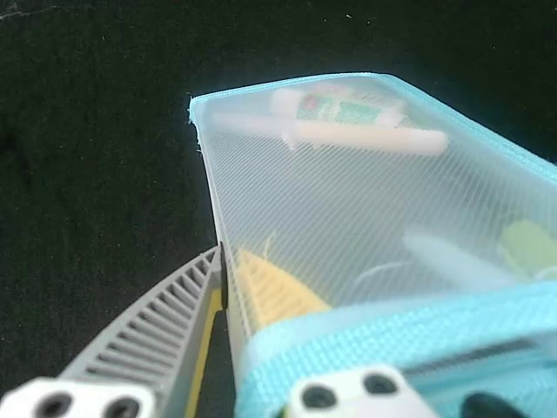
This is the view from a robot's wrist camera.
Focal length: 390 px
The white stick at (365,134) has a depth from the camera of 22.2 centimetres.
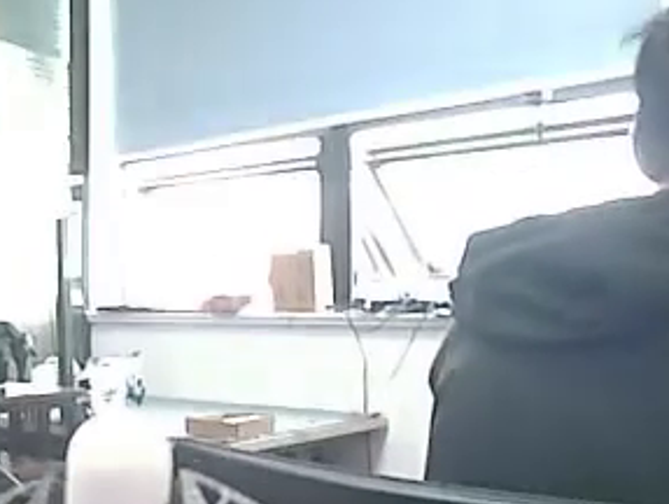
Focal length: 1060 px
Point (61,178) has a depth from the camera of 328.9 centimetres.
